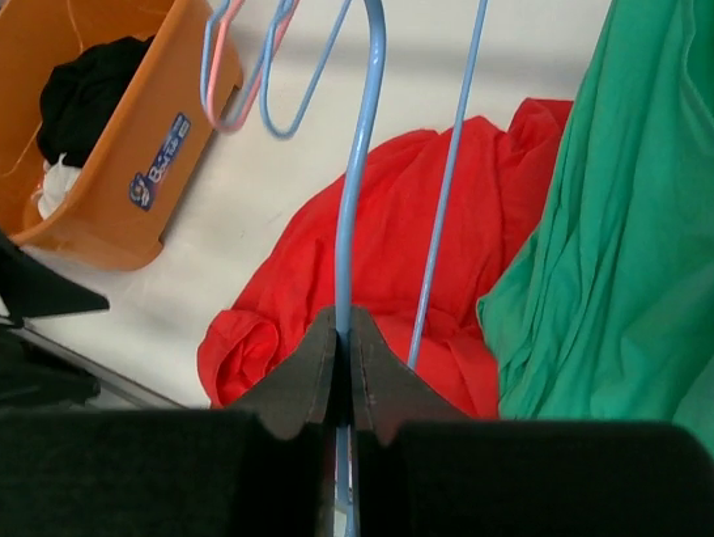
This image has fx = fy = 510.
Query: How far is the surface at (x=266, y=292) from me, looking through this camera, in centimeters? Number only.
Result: 55.5
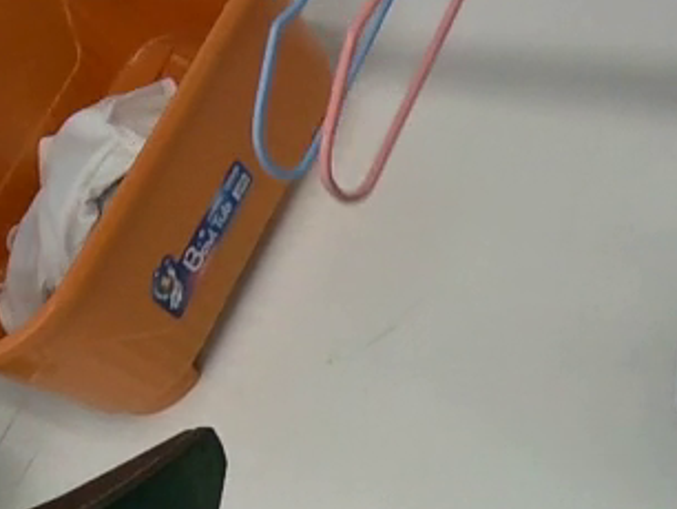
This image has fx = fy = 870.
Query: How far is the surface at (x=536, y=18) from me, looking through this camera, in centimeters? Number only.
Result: 71.4
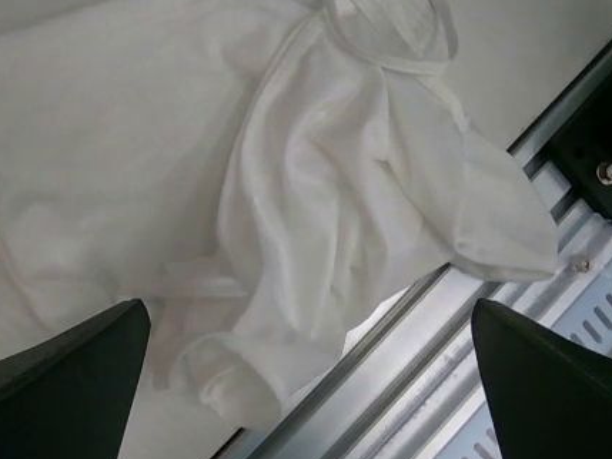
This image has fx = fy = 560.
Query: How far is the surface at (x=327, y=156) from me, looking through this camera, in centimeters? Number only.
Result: 28.0
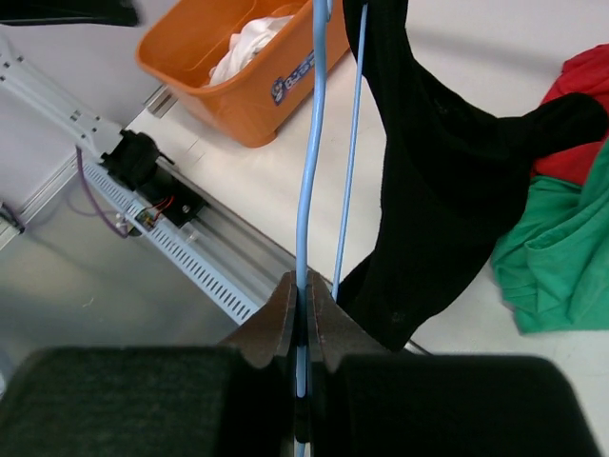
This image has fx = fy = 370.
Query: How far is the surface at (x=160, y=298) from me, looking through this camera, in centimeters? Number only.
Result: 61.2
